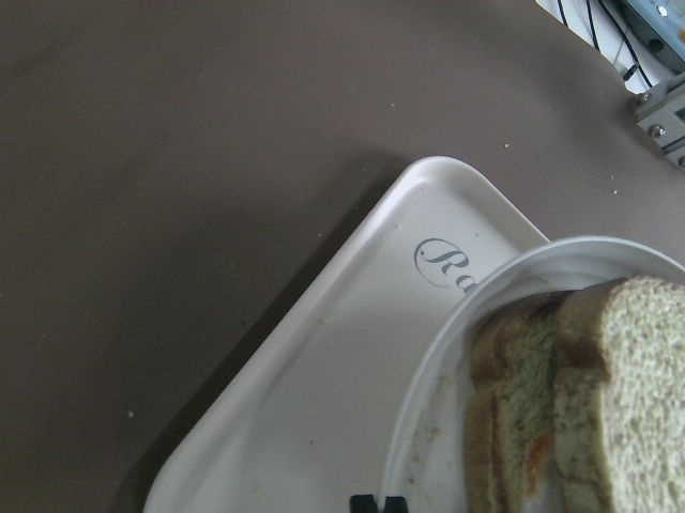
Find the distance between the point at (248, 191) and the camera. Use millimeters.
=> That's 213 mm.
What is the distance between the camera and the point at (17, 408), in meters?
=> 0.156 m or so.
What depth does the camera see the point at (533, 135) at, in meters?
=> It's roughly 0.306 m from the lens.
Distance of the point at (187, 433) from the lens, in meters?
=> Close to 0.173 m.
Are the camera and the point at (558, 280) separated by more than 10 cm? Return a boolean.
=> True
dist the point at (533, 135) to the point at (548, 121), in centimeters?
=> The distance is about 2.0 cm.
